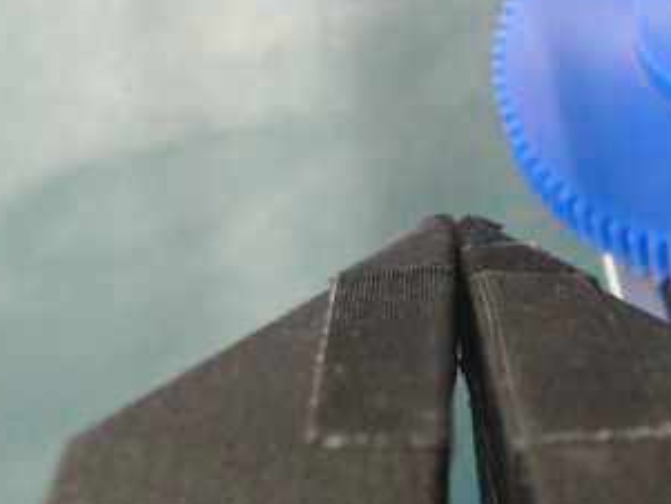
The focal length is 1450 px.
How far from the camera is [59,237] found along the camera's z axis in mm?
402

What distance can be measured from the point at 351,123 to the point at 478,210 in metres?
0.049

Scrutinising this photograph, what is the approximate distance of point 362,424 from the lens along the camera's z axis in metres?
0.098

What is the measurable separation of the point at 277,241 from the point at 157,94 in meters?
0.068

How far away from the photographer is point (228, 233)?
389 mm

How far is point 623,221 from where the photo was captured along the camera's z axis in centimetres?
30.1

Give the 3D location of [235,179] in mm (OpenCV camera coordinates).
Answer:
(-27, -20, 398)

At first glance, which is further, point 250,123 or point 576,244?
point 250,123

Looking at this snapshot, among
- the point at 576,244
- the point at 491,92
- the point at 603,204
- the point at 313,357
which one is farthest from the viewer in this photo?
the point at 491,92

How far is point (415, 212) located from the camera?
1.235ft

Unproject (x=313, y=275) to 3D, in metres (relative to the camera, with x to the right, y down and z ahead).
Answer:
(-0.006, 0.006, 0.374)

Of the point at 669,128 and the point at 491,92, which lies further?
the point at 491,92

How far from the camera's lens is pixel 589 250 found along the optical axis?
358 mm

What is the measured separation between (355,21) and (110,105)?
75 millimetres

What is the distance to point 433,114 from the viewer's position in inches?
15.46

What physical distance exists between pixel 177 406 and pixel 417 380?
1.9 centimetres

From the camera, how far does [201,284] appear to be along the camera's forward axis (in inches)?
15.03

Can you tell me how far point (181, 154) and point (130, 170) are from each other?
15 mm

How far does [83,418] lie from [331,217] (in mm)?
81

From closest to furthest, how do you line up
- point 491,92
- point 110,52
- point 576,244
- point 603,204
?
1. point 603,204
2. point 576,244
3. point 491,92
4. point 110,52

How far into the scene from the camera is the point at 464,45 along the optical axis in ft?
1.323

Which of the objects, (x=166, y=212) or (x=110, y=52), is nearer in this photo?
(x=166, y=212)

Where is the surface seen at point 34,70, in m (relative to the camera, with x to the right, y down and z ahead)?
(-0.090, -0.055, 0.440)
